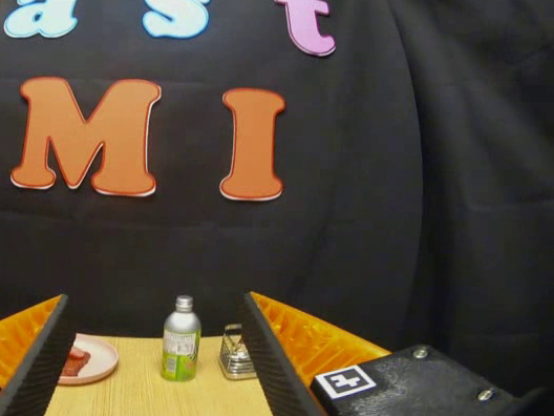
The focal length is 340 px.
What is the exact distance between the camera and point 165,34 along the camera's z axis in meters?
0.78

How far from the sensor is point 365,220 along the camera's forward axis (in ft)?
3.10

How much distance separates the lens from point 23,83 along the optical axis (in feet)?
2.18

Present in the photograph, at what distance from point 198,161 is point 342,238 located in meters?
0.46

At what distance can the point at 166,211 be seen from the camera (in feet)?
2.63

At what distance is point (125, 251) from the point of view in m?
0.77

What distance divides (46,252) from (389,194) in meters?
0.93

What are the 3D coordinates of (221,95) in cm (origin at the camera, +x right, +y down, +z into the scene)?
(-13.2, -33.0, 83.2)

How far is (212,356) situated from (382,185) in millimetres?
657

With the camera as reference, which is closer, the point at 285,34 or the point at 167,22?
the point at 167,22

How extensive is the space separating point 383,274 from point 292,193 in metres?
0.38

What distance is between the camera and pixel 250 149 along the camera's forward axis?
86.5 cm

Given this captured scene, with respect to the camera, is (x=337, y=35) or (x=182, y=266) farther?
(x=337, y=35)

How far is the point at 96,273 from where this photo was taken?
0.75 m

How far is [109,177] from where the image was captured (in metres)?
0.75

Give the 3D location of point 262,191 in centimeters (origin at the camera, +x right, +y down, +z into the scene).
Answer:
(-3.6, -4.7, 88.0)

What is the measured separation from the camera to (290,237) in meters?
0.91

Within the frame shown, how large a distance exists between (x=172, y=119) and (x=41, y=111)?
0.35m

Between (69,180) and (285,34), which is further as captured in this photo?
(285,34)

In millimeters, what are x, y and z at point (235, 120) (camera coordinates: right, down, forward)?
(-100, -254, 848)

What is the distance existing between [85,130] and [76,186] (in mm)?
163
